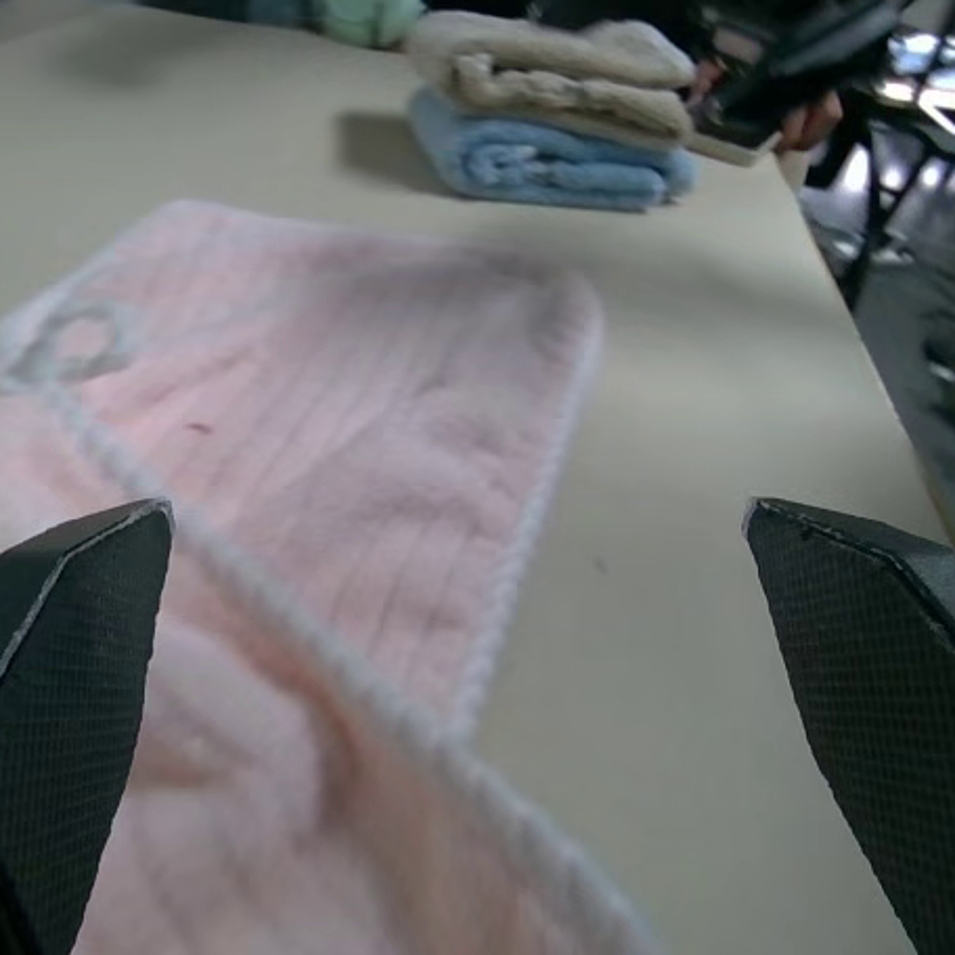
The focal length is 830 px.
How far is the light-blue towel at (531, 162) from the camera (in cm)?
52.5
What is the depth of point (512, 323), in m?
0.356
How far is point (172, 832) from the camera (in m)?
0.165
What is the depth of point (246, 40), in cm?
74.9
